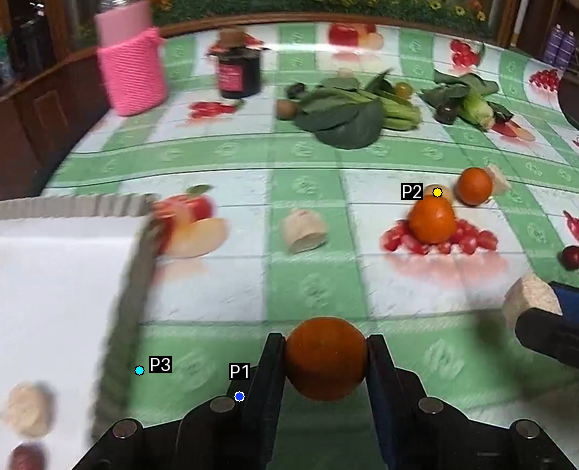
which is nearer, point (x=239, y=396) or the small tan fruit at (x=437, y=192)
point (x=239, y=396)
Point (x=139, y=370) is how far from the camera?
roughly 153 mm
